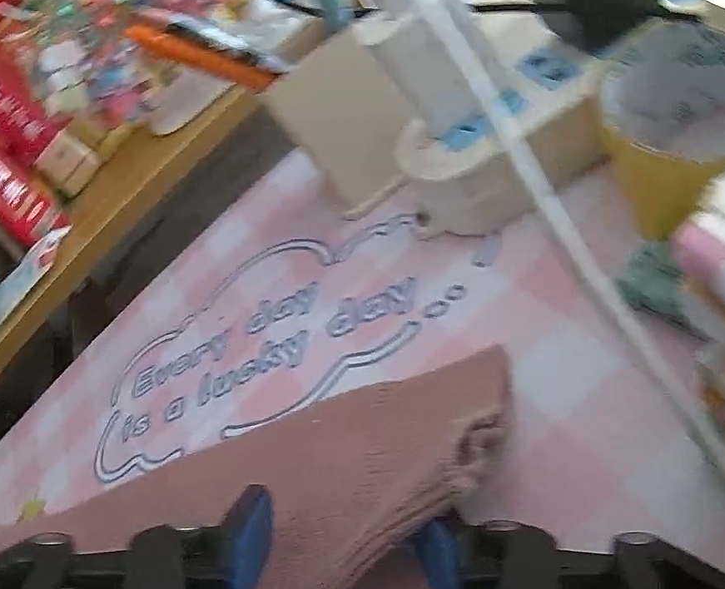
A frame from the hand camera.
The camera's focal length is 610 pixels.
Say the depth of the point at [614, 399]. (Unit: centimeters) 15.0 cm.
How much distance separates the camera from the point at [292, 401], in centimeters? 22.0 cm.
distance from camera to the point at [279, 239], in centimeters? 30.2 cm.
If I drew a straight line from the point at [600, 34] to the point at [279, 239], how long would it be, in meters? 0.178 m.
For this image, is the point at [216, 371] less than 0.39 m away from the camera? Yes.
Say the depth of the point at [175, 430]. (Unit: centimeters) 24.9 cm.
